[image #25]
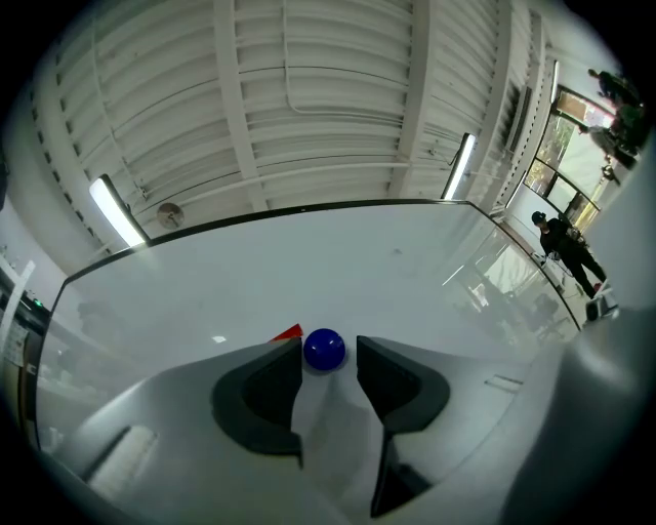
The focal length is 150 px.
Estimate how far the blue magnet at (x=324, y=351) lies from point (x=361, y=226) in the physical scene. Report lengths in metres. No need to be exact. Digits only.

0.14

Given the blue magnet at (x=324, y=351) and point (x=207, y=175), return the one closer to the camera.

blue magnet at (x=324, y=351)

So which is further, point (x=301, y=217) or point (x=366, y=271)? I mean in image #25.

point (x=301, y=217)

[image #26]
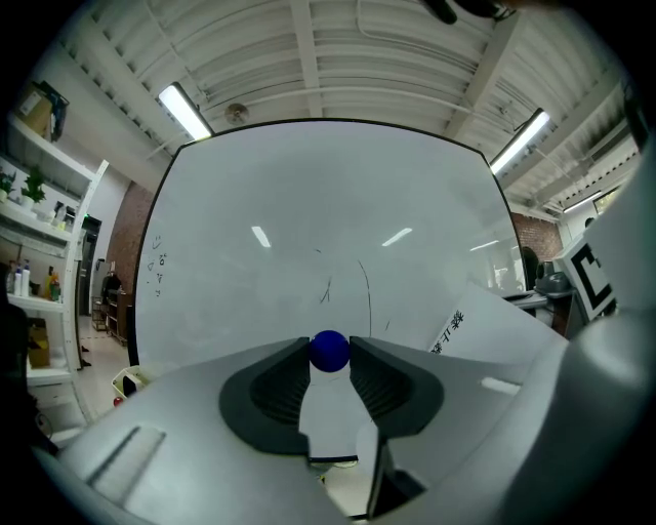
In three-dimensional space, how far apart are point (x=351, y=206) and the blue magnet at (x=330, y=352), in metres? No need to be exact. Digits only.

0.28

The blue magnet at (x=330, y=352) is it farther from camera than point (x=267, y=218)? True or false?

false

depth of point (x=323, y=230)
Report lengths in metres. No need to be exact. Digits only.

0.29

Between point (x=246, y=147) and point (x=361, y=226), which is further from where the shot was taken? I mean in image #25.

point (x=246, y=147)

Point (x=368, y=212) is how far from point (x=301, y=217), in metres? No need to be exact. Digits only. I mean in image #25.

0.10

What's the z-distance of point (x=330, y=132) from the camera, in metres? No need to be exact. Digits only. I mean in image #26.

0.35

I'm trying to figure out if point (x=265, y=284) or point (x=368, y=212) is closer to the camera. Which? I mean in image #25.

point (x=265, y=284)

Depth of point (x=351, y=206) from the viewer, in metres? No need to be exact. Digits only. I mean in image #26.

0.30

